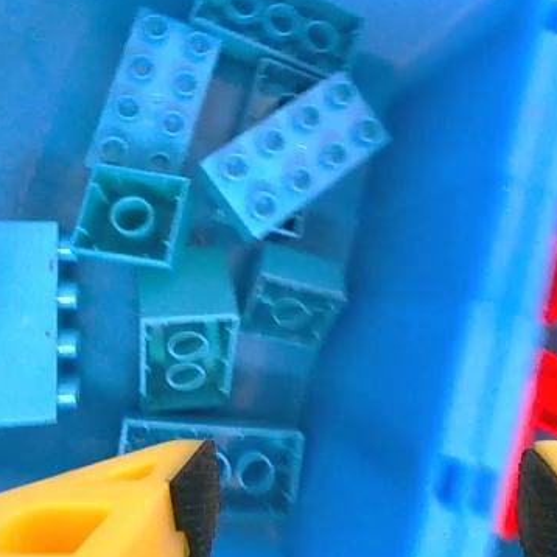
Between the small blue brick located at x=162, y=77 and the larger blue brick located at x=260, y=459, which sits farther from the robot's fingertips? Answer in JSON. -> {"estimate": "small blue brick"}
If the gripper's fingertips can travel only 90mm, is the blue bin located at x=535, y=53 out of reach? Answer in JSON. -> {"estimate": true}
